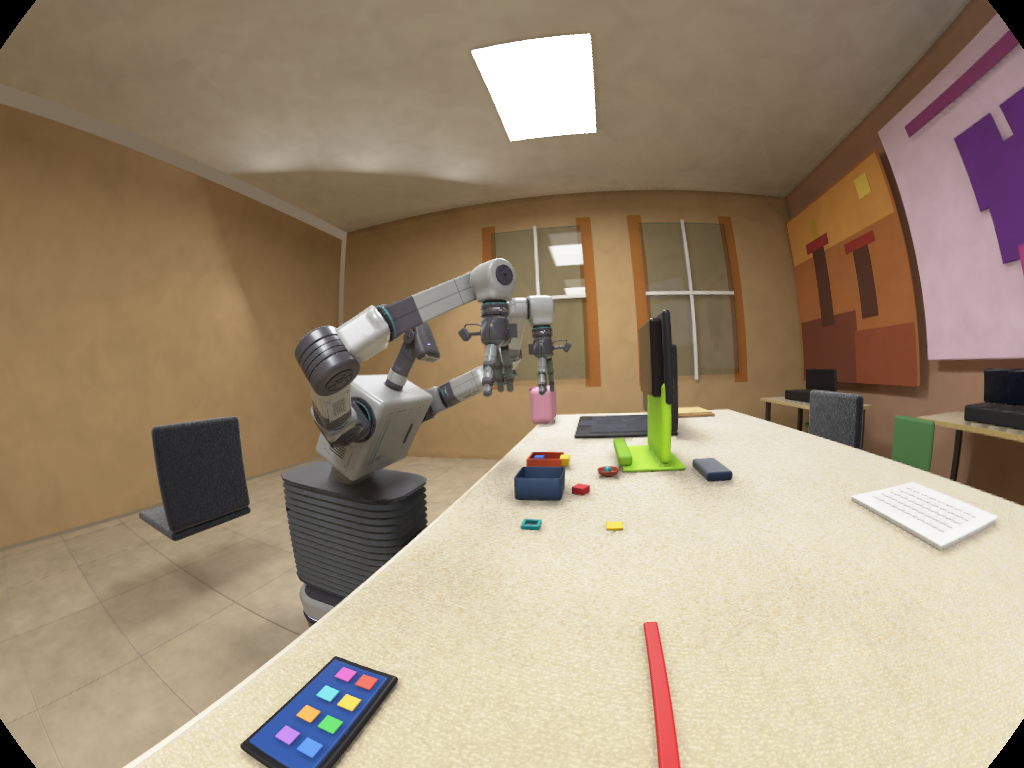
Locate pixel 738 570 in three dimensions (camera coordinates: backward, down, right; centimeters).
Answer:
(-39.4, 25.6, 31.0)

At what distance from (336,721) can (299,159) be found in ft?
13.376

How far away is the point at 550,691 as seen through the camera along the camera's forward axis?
9.58 inches

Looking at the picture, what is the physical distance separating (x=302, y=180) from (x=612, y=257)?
3.653 m

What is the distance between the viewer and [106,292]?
164.4cm

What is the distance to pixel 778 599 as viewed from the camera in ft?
1.003

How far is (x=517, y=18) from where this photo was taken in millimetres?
1481

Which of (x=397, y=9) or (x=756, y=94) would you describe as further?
(x=756, y=94)

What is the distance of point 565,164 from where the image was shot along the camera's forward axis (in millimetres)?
3418

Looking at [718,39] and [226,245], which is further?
[226,245]

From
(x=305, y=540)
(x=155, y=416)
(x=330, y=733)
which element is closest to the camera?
(x=330, y=733)

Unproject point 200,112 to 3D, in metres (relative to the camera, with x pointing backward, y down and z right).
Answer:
(-1.598, -2.175, -2.495)

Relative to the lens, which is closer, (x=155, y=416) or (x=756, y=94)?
(x=756, y=94)

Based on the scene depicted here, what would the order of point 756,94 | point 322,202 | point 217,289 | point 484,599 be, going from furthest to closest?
1. point 322,202
2. point 217,289
3. point 756,94
4. point 484,599

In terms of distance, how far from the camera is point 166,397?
2346 millimetres

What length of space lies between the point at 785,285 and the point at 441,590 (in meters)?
4.899

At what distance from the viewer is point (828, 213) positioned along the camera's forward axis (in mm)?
2508

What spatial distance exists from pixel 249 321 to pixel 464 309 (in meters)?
2.620

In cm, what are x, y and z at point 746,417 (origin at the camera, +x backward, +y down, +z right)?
(-174.2, 18.4, 129.1)

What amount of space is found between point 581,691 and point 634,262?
14.189 feet

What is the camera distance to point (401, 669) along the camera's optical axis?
26.9 cm

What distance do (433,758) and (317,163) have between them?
4.169m

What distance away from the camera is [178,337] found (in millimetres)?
2481
